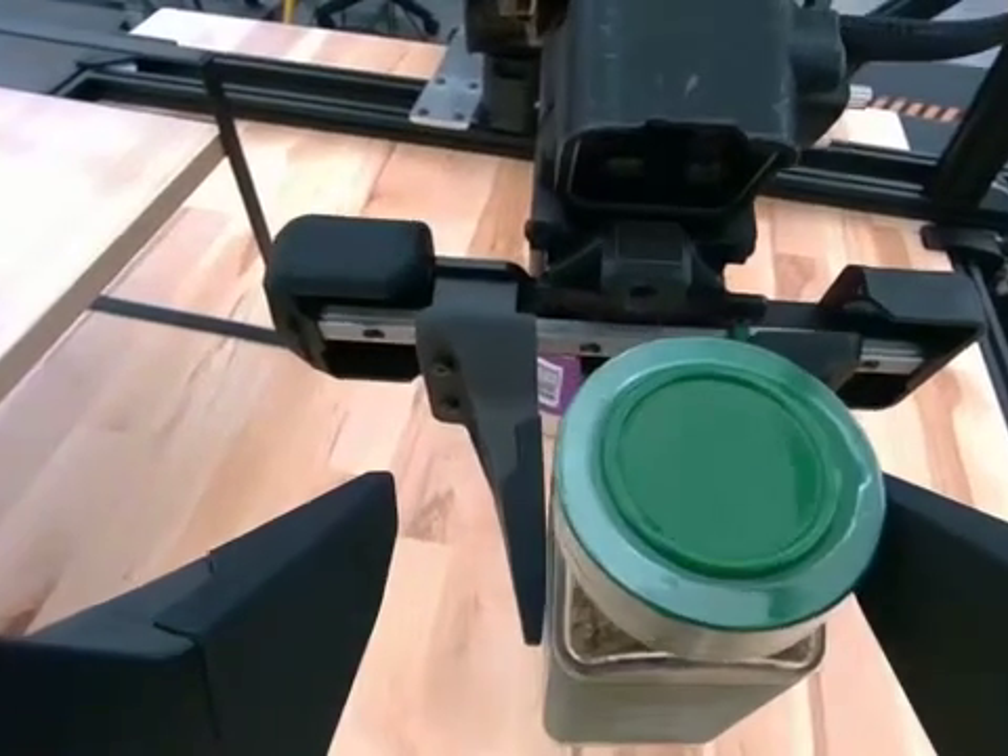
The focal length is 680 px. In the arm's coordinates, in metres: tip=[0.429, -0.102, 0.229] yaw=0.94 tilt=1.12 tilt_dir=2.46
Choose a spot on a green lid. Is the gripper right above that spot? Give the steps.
Green lid: at (725, 463)
Where the gripper would land: (614, 503)
Gap right in the image ≈ 0.011 m
Gap up in the image ≈ -0.007 m, after correcting for the viewing angle (in raw pixels, the point is above the landing spot)
Image right, in the arm's axes = (cos(yaw), sin(yaw)) = (cos(0.94), sin(0.94)) = (0.590, 0.808)
Image up, in the arm's axes = (-sin(yaw), cos(yaw)) = (-0.808, 0.590)
Move = gap right × image right + gap up × image up = 0.011 × (0.590, 0.808) + (-0.007) × (-0.808, 0.590) = (0.012, 0.005) m
New position = tip + move = (0.429, -0.102) + (0.012, 0.005) = (0.441, -0.097) m
Distance to move = √(0.012² + 0.005²) = 0.013 m
Lined up (within 0.02 m)? 0.013 < 0.02, so yes
